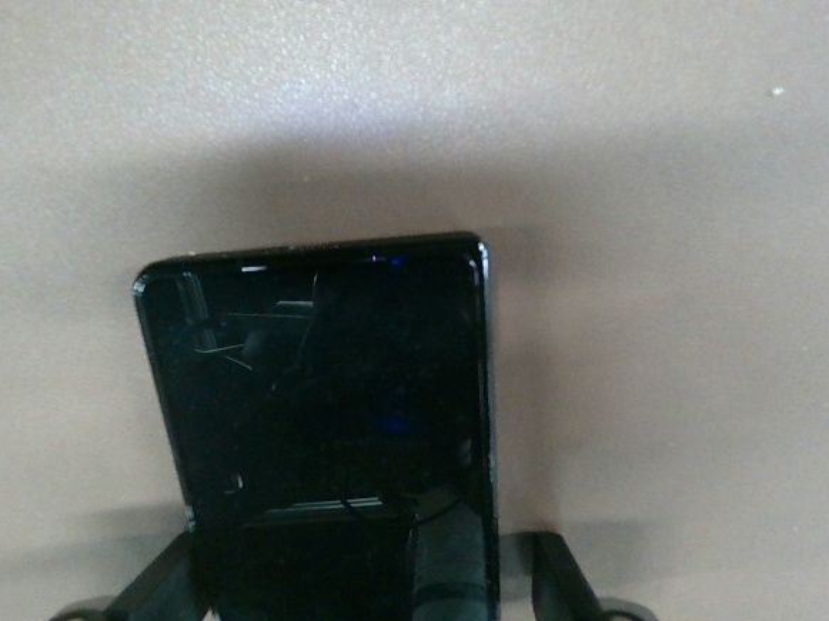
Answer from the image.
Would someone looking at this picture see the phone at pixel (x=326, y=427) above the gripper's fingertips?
Yes
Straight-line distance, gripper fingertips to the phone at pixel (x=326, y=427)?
Approximately 6.3 cm
